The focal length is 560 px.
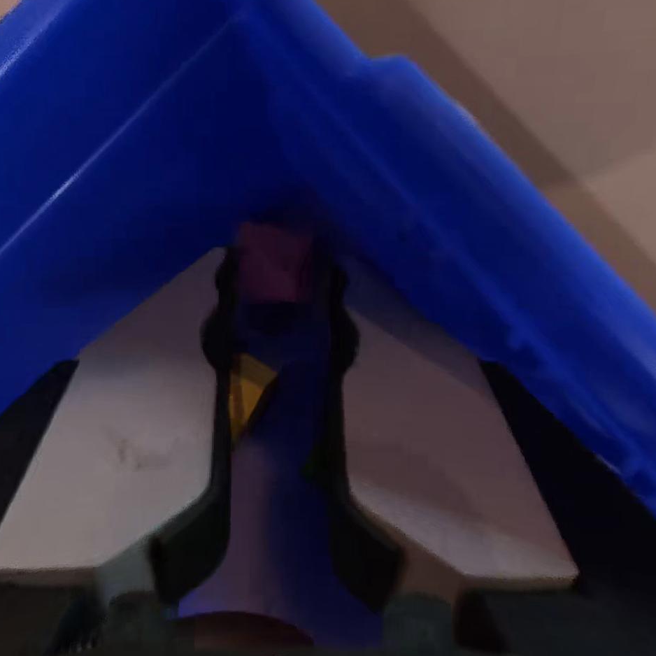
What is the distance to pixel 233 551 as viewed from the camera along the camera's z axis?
171 mm

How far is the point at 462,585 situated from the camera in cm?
6.6

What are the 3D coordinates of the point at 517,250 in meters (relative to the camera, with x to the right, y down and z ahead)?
(0.021, -0.009, 0.065)

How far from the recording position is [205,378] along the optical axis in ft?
0.294

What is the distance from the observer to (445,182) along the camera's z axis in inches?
2.61

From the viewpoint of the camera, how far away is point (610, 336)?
62 millimetres

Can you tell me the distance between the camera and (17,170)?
0.084 m

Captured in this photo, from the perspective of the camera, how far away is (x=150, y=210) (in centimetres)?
11.9

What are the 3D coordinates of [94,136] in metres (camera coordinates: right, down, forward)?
(-0.039, -0.032, 0.090)

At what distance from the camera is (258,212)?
156 mm

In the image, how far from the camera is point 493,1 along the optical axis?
15.2cm
